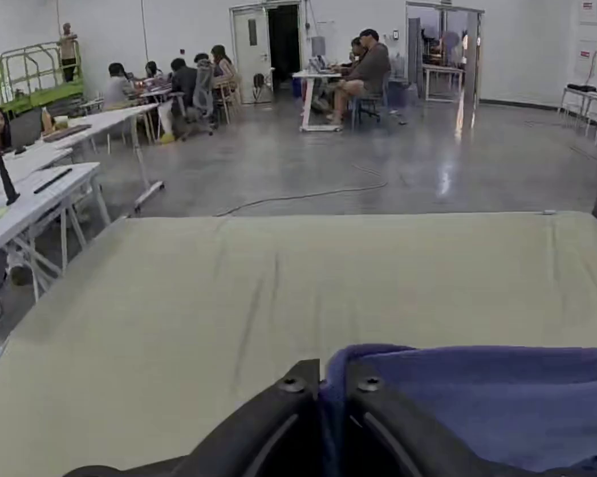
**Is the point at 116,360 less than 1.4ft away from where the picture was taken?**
no

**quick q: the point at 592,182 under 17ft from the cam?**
yes

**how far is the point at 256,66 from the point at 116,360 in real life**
21.3ft

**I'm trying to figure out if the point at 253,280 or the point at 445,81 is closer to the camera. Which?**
the point at 253,280

